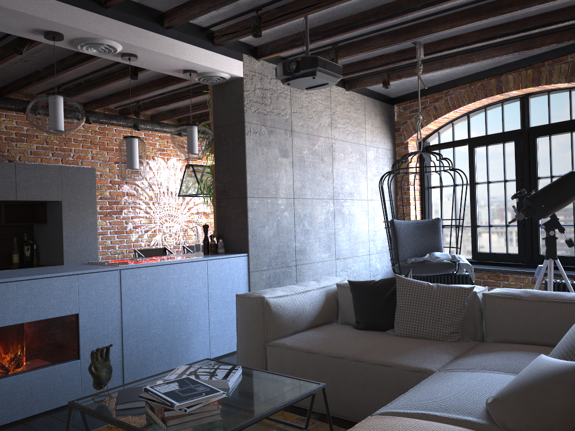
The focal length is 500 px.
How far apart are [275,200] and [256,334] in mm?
1823

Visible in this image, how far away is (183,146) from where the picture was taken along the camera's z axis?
4097mm

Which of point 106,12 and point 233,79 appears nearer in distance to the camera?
point 106,12

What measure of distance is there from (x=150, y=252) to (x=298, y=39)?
358 centimetres

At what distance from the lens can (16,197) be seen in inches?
201

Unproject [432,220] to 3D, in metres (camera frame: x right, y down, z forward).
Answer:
(1.41, 0.02, 4.83)

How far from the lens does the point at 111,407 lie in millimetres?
1966

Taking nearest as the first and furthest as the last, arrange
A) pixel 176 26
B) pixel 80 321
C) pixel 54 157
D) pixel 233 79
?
pixel 80 321 → pixel 176 26 → pixel 233 79 → pixel 54 157

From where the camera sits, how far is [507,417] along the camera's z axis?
1.65 metres

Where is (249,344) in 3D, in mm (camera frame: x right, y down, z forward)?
(-247, 805, 3192)

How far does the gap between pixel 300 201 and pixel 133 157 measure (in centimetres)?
187

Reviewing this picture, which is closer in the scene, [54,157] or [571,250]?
[54,157]

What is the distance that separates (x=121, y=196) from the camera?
22.5 feet

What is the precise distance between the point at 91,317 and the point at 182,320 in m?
0.76

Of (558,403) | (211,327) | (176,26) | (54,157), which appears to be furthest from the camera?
(54,157)

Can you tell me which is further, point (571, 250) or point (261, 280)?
point (571, 250)

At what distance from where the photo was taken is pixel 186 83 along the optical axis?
224 inches

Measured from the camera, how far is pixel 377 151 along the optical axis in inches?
249

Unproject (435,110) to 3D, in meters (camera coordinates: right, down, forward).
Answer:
(1.82, -1.33, 6.11)

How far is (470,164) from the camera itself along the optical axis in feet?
19.9

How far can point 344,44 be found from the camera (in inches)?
180

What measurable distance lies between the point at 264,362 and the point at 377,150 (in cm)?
387

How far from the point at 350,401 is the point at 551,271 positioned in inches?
94.6
